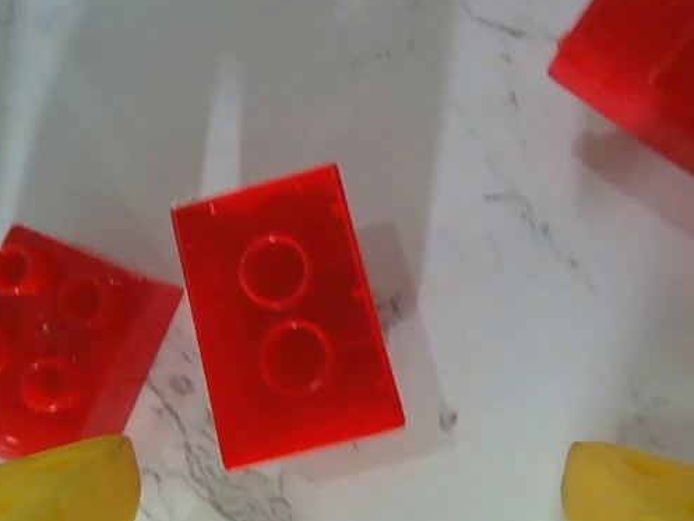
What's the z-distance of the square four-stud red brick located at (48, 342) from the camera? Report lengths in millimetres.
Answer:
It's about 101 millimetres away.
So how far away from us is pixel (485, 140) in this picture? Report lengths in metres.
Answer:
Depth: 0.121 metres.
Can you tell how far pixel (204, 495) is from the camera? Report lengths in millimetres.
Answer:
About 115 millimetres from the camera.
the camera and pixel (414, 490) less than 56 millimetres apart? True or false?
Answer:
False
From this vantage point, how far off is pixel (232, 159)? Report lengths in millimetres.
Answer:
Estimated at 126 millimetres.
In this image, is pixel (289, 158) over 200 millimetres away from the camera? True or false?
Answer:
False
